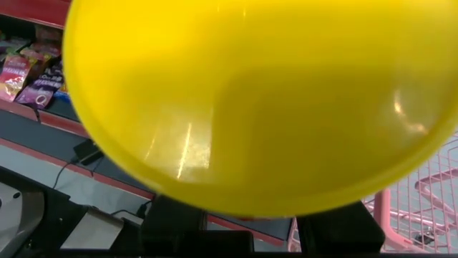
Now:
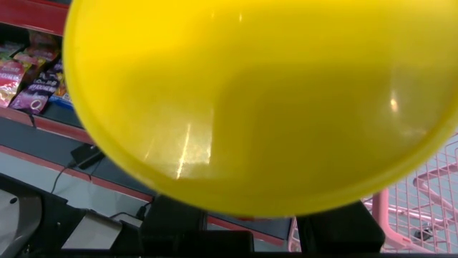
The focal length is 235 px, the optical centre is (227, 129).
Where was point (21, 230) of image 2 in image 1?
[24, 225]
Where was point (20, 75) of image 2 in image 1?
[26, 70]
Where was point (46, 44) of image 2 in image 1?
[53, 40]
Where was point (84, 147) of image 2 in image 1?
[87, 144]
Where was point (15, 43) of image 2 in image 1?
[21, 38]
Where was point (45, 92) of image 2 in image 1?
[50, 87]
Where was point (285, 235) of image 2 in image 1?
[285, 236]
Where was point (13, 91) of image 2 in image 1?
[18, 86]
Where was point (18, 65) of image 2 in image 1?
[25, 60]
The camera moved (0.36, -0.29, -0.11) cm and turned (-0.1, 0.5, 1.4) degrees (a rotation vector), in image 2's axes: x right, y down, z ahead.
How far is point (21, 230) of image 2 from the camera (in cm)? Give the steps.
In image 1: (24, 225)
Lens distortion: small
Without the rotation = (24, 225) rotated by (0.1, -0.5, -1.4) degrees = (23, 230)
Parallax in x = 23 − 21 = 2 px, too small to triangulate
Depth ≈ 27.4 cm
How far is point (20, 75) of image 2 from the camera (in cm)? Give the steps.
In image 1: (26, 70)
Lens distortion: small
Without the rotation = (26, 70) rotated by (0.1, -0.5, -1.4) degrees = (21, 74)
Parallax in x = 21 − 20 = 1 px, too small to triangulate
Depth ≈ 76.6 cm
